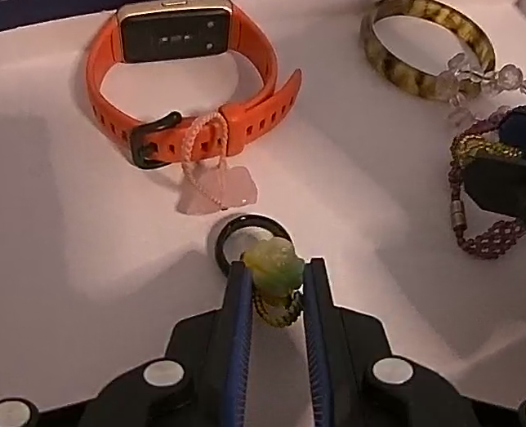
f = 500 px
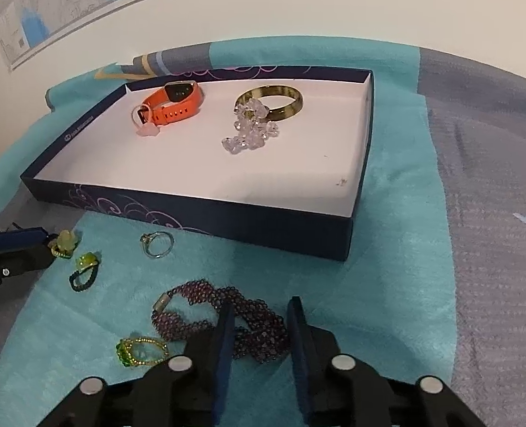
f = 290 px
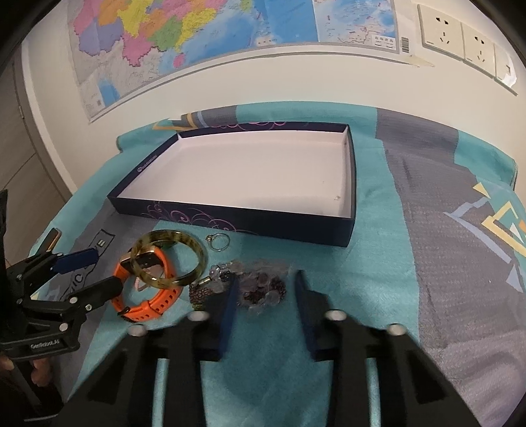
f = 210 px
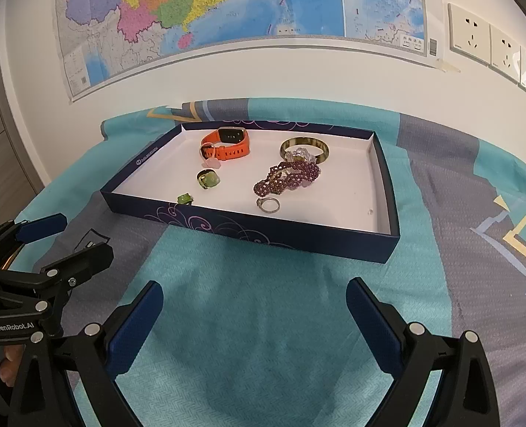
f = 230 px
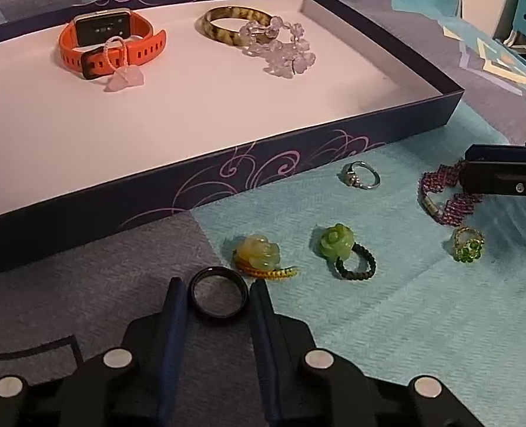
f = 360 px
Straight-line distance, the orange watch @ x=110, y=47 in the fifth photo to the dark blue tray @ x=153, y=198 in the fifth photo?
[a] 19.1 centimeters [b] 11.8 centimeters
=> [b]
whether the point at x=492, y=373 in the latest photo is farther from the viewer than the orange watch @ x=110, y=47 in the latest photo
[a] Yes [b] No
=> [b]
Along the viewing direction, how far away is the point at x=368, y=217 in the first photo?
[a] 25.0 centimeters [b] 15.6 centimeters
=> [b]
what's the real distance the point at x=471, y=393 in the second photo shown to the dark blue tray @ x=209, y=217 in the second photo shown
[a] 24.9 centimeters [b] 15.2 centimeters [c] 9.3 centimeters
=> [b]
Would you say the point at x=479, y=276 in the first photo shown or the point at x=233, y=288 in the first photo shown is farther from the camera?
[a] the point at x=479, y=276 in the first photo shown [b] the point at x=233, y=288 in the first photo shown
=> [a]
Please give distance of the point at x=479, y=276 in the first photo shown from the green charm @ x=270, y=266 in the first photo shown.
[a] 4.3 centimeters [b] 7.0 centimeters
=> [b]
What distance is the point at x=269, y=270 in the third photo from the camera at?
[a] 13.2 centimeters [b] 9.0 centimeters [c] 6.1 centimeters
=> [a]
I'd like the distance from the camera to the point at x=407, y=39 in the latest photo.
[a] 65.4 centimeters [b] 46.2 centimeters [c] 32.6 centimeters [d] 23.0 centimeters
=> [c]
